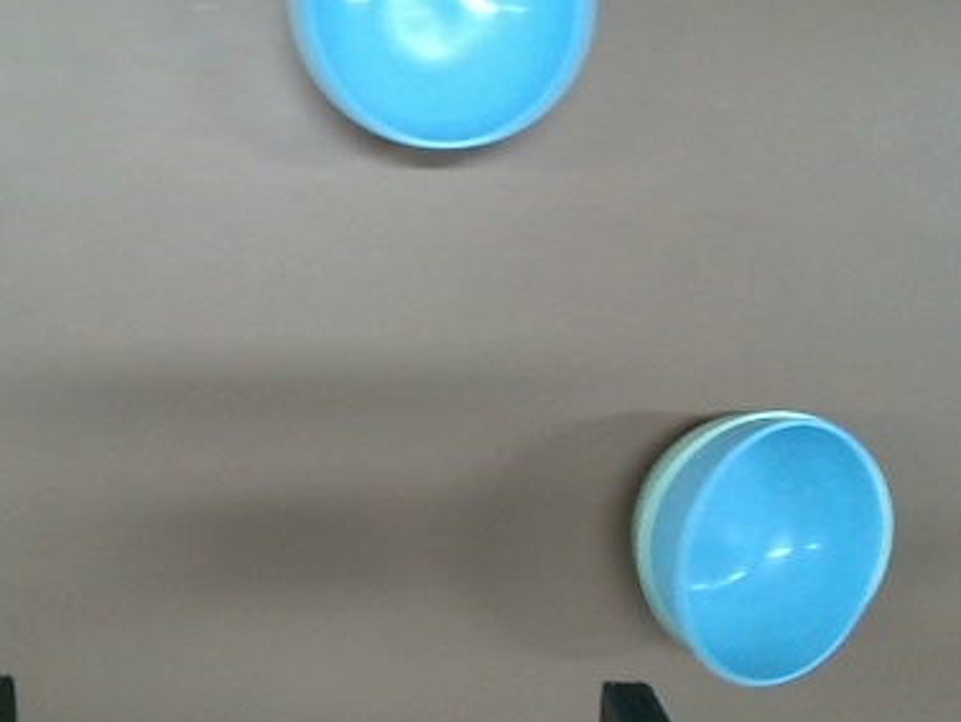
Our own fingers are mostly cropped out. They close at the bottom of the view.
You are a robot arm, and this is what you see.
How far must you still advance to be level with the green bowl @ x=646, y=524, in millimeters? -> 340 millimeters
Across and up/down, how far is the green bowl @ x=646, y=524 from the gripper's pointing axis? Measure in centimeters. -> 14.9 centimeters to the right and 6.8 centimeters down
